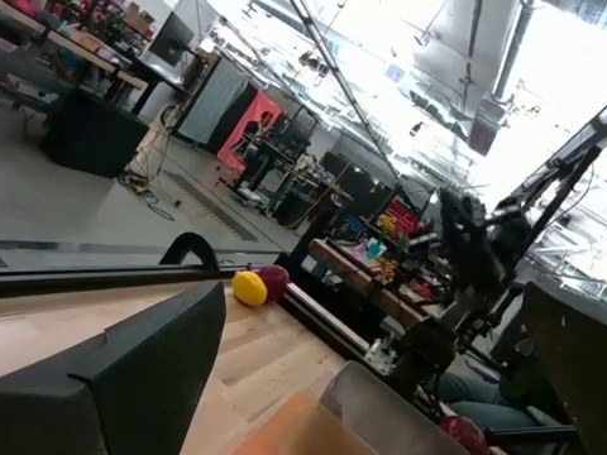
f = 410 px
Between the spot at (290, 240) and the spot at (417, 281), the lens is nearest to the spot at (417, 281).
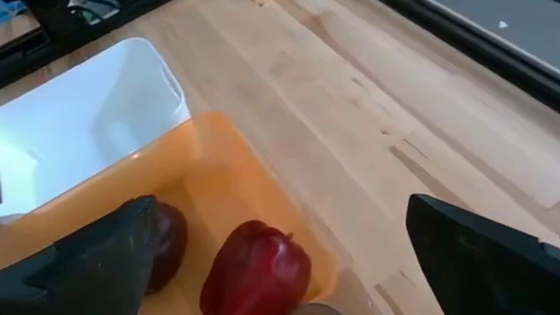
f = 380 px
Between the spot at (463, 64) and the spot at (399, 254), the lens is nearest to the spot at (399, 254).
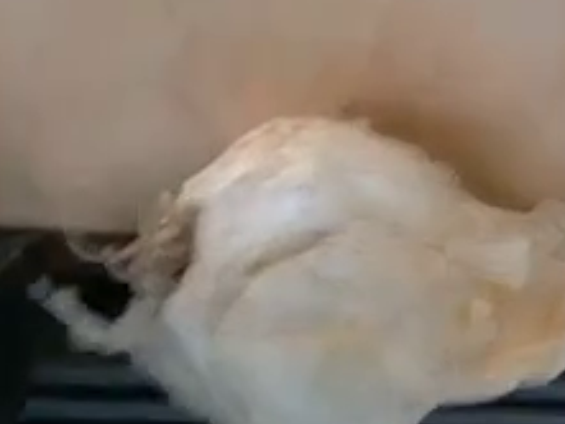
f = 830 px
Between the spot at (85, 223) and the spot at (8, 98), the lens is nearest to the spot at (8, 98).
